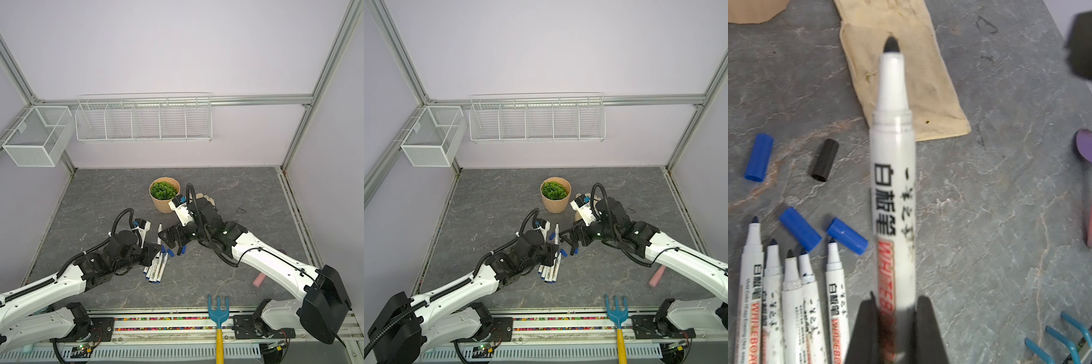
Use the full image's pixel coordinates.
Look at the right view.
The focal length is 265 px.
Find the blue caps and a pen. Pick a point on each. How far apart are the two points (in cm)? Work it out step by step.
Blue caps: at (800, 229), depth ≈ 20.1 cm
Pen: at (892, 178), depth ≈ 7.3 cm
Offset in the image plane ≈ 8.0 cm
Depth offset = 20.1 - 7.3 = 12.8 cm
Distance = √(offset in the image plane² + depth offset²) = √(8.0² + 12.8²) = 15.1 cm
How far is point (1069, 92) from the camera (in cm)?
47.6
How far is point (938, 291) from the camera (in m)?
0.245
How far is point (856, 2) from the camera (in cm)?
29.8
